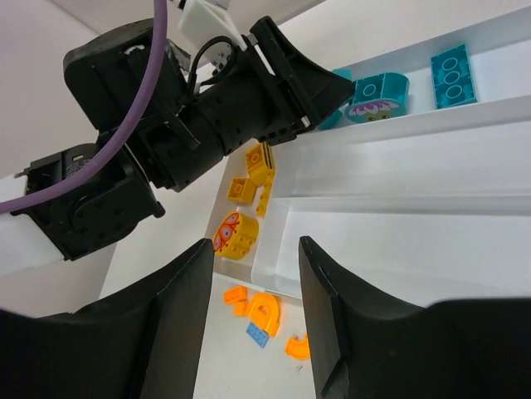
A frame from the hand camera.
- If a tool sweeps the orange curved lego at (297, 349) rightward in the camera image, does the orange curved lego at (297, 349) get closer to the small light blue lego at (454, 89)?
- Yes
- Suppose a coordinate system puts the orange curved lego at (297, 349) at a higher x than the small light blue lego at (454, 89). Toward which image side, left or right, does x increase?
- Left
